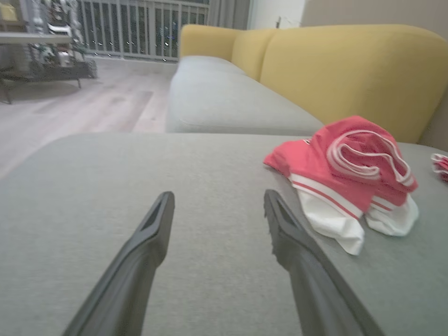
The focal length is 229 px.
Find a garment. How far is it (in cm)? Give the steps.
Position in the image: (345, 175)
Edge pixels: (303, 211), (401, 157)
Size in pixels = sqrt((401 - 303)**2 + (211 - 157)**2) = 112 px
Real size ~ 13.5 cm
Distance from the camera = focal length * real size / size in pixels = 229 * 13.5 / 112 = 27.6 cm
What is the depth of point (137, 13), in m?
3.414
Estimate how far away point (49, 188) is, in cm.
30.0
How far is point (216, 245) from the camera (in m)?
0.246
